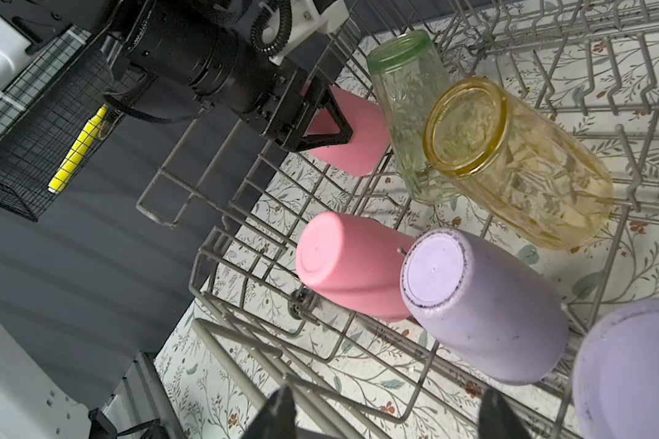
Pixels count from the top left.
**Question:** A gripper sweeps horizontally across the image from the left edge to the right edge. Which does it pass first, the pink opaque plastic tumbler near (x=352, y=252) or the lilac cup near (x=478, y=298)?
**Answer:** the pink opaque plastic tumbler

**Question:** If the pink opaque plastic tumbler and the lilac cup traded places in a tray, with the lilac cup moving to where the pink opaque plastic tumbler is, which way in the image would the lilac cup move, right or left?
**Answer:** left

